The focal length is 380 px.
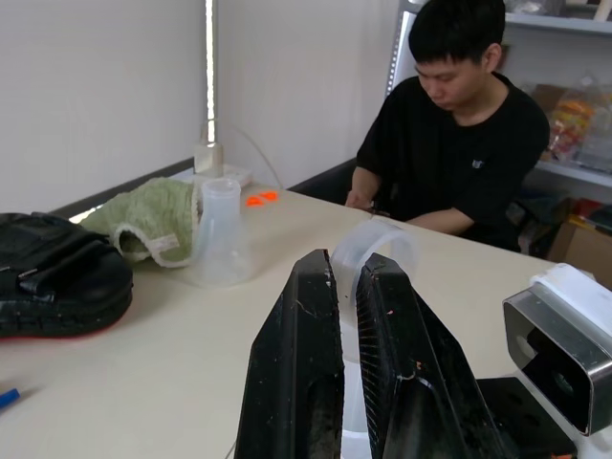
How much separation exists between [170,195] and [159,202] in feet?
0.077

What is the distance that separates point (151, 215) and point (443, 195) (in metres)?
0.765

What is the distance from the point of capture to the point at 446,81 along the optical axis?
32.26 inches

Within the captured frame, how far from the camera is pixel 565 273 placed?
14.0 cm

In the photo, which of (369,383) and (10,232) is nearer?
(369,383)

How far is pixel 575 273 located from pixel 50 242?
460 millimetres

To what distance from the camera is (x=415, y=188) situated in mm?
1069

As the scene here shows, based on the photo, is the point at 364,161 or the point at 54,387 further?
the point at 364,161

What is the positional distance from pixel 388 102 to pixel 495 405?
3.250 feet

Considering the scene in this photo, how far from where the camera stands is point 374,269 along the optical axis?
8.3cm

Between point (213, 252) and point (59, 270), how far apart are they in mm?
174

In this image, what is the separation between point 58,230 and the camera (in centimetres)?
42.5

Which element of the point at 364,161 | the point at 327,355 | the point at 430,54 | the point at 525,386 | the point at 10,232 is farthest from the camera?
the point at 364,161

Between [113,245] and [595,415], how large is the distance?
1.600 feet

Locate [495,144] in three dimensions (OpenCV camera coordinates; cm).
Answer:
(45.5, -20.7, 90.1)

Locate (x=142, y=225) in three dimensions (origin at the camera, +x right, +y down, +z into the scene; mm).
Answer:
(-218, -7, 499)

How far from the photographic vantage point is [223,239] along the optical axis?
1.608 ft

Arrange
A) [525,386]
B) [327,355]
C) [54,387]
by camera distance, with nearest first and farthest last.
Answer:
1. [327,355]
2. [525,386]
3. [54,387]

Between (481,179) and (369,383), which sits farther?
(481,179)

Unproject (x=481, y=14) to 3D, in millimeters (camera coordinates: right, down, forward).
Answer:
(349, -432, 745)

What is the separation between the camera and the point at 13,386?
13.18 inches

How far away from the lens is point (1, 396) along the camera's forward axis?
316 mm

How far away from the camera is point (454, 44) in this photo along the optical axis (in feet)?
2.489
